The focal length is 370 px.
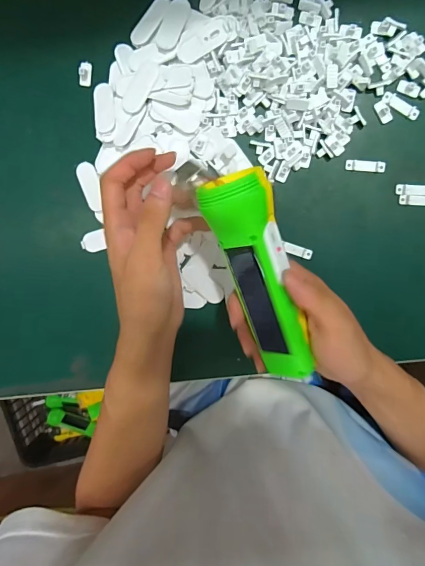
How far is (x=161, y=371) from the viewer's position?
0.325 m

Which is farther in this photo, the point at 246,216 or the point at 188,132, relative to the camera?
the point at 188,132

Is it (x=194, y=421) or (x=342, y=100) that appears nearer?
(x=342, y=100)

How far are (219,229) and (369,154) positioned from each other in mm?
187

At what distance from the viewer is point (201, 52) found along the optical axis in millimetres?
325

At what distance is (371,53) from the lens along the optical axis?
315 mm

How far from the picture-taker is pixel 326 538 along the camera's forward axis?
24.3 centimetres

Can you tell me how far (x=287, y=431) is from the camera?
339mm

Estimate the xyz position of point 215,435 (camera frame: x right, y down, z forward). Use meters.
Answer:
(0.005, 0.156, 0.385)

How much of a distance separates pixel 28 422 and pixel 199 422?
40.68 inches

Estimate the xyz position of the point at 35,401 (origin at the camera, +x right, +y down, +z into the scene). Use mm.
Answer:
(-565, 378, 1239)

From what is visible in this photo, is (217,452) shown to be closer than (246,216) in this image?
No

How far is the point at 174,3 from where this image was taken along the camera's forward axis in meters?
0.324

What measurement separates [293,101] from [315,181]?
76 millimetres

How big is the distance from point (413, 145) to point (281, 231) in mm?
147

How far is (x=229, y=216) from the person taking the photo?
0.802 feet

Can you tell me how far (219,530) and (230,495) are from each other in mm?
30

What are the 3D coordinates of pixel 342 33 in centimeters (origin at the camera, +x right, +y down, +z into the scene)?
(11.9, -22.8, 31.8)

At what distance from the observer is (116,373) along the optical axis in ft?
1.012

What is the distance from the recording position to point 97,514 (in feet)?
1.198

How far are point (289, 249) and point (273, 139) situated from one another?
10.7 cm

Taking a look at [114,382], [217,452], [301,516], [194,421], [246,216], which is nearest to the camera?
[246,216]

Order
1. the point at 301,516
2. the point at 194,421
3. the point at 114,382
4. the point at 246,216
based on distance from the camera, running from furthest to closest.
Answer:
1. the point at 194,421
2. the point at 114,382
3. the point at 301,516
4. the point at 246,216
